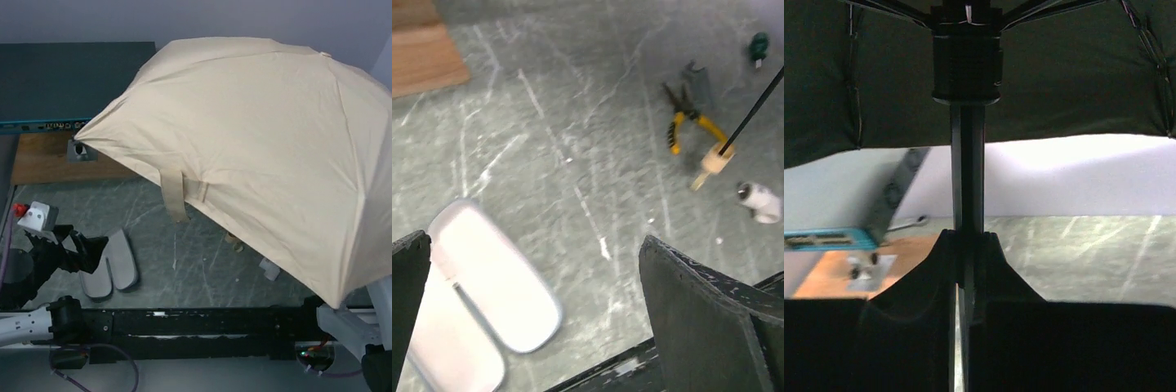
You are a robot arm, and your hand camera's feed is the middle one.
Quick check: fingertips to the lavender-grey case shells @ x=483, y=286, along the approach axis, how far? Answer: 0.091 m
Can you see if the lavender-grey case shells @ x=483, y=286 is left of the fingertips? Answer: yes
